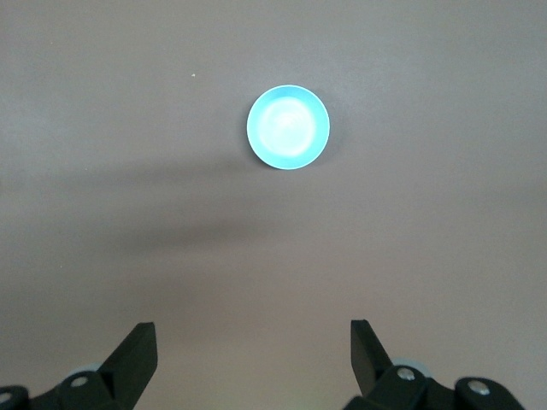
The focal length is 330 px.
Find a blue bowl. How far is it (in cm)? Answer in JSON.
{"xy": [287, 121], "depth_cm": 51.4}
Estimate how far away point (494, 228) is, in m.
0.57
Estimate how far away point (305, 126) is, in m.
0.52
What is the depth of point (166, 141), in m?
0.52
